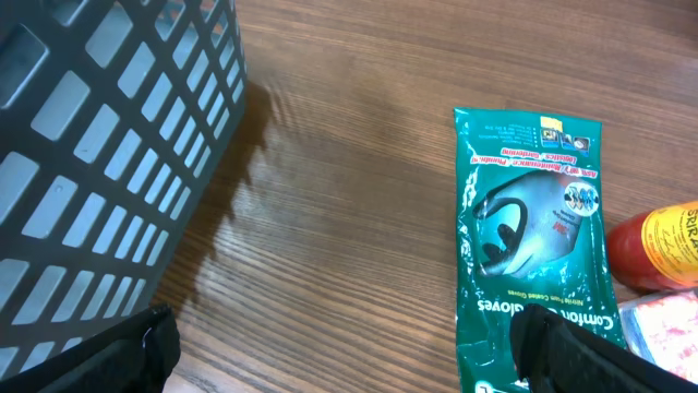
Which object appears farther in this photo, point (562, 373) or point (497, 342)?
point (497, 342)

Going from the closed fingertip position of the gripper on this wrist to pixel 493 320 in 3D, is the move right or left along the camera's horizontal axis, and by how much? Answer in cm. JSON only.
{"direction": "right", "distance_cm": 11.3}

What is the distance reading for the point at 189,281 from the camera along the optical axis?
29.8cm

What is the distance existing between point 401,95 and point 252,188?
0.176m

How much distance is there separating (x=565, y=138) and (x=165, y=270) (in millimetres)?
372

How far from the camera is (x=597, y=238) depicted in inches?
11.77

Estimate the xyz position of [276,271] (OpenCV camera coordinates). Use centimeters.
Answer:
(-6.3, 6.3, 30.3)

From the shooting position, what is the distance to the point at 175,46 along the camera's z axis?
0.191 metres

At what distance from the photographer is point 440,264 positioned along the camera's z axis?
306 mm

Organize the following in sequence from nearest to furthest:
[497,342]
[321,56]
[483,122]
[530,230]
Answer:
1. [497,342]
2. [530,230]
3. [483,122]
4. [321,56]

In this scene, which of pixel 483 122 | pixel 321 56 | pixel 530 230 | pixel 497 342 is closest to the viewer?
pixel 497 342

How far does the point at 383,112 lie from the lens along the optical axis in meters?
0.355

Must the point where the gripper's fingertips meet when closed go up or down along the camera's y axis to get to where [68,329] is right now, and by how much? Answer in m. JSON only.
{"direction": "down", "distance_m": 0.036}

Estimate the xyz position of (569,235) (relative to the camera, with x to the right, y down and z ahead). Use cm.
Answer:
(18.7, 3.2, 29.9)

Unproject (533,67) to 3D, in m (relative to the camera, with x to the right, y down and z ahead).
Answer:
(0.197, -0.140, 0.377)

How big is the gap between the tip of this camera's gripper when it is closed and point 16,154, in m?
0.131

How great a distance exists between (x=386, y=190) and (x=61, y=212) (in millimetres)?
237

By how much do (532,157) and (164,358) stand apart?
1.053 ft

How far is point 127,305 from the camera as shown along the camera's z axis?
240 mm

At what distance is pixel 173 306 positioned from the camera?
11.48 inches

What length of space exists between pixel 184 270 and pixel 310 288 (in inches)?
4.28

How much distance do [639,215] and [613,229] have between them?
0.085 feet

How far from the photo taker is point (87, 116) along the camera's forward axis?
0.489 ft

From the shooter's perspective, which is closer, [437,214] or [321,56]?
[437,214]

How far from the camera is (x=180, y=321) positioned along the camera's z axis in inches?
11.34

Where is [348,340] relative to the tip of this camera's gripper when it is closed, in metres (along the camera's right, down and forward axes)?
(0.000, 0.081, 0.190)
